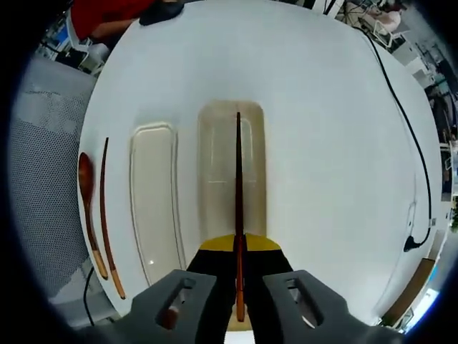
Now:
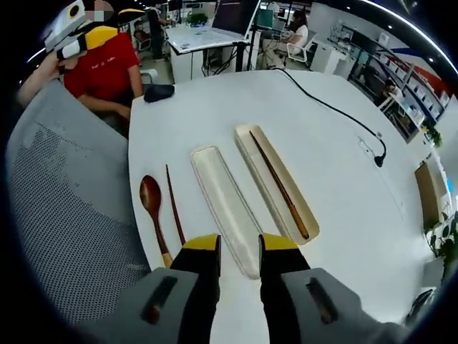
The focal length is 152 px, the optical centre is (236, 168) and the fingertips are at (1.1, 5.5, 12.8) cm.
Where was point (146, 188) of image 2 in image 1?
[80, 169]
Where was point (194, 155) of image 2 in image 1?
[139, 132]
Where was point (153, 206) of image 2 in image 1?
[85, 190]
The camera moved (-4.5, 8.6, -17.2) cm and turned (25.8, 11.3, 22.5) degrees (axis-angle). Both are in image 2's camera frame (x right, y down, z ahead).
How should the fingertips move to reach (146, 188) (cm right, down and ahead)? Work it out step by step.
Same point in image 1: (80, 169)
Lens distortion: too large to triangulate
Depth ≈ 22.0 cm
Right of the camera ≈ -15.1 cm
Down from the camera ≈ 3.5 cm
From the fingertips = (right, down, depth) - fingertips = (-15.1, 3.5, 22.0) - (1.1, 5.5, 12.8) = (-16.2, -2.0, 9.2) cm
Is that point where the fingertips would close? no
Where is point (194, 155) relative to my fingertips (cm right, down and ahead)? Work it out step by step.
Same point in image 1: (139, 132)
Lens distortion: too large to triangulate
Depth ≈ 27.9 cm
Right of the camera ≈ -8.0 cm
Down from the camera ≈ -2.4 cm
From the fingertips = (right, down, depth) - fingertips = (-8.0, -2.4, 27.9) - (1.1, 5.5, 12.8) = (-9.1, -7.9, 15.1) cm
Is that point where the fingertips would close? no
